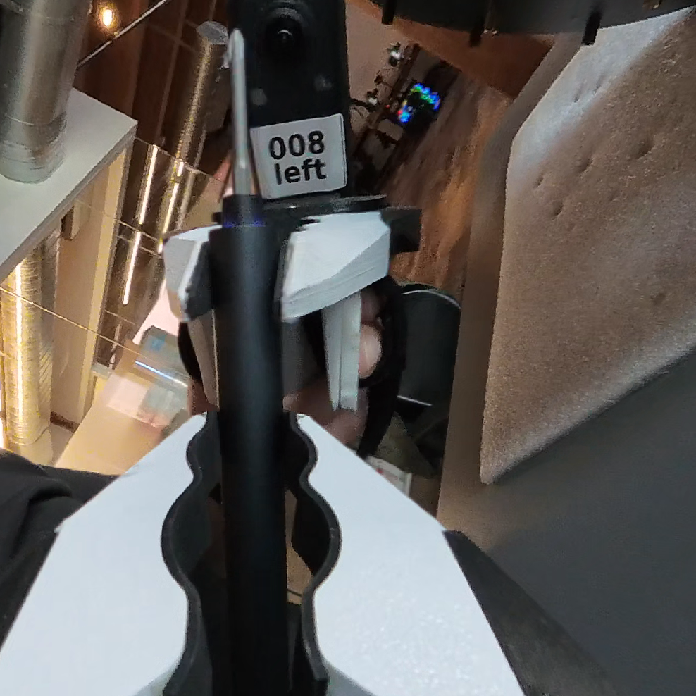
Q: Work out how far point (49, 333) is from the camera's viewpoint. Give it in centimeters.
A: About 437.4 cm.
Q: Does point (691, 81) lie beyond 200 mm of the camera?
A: yes
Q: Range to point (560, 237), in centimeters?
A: Approximately 31.6 cm.
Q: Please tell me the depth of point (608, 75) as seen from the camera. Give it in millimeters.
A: Point (608, 75) sits about 374 mm away.
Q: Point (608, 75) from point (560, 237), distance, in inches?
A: Estimated: 4.5 in.
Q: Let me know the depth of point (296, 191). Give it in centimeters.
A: The depth is 27.9 cm.
